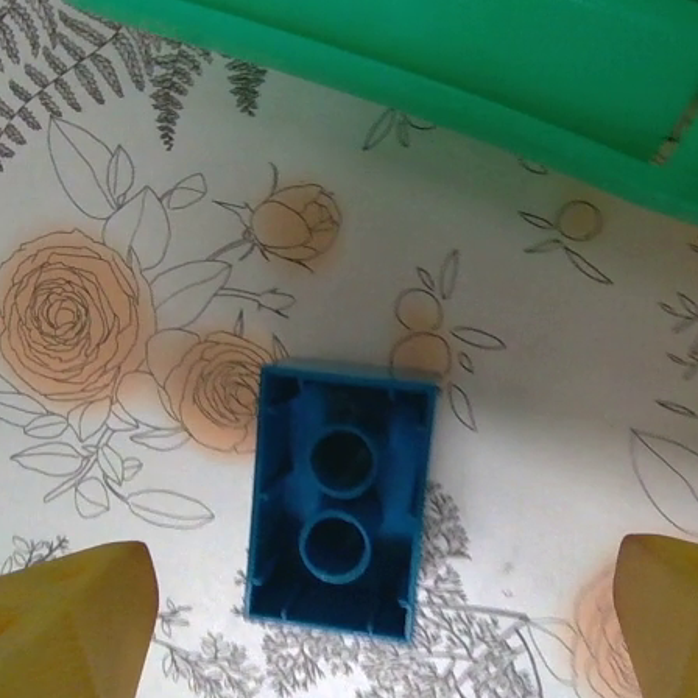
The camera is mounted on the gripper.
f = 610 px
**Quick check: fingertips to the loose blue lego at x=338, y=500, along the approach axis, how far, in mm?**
Estimated 20 mm.

